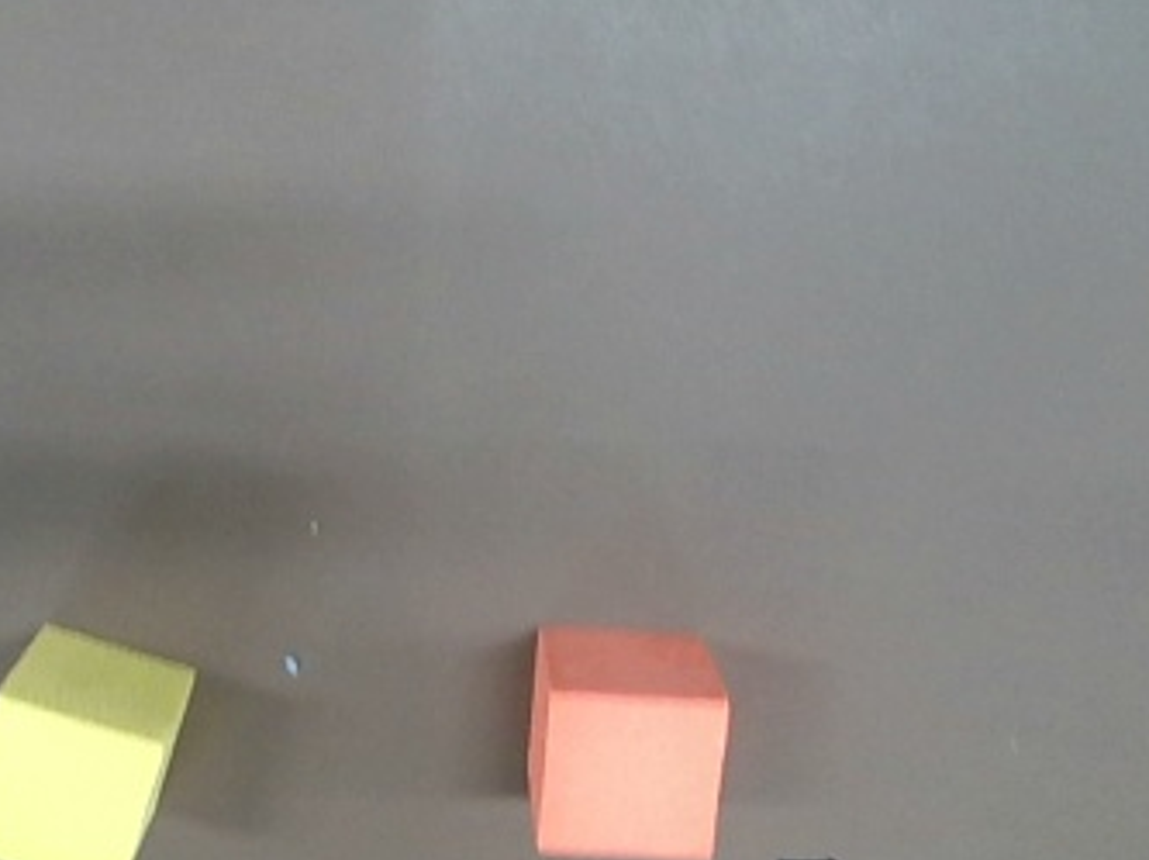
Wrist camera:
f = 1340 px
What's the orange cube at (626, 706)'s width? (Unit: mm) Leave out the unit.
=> 65
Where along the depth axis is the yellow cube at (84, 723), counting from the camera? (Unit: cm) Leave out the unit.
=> 44.9
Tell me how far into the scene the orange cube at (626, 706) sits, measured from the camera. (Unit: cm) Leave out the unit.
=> 44.9
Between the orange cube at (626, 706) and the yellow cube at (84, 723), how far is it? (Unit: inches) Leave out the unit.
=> 7.2
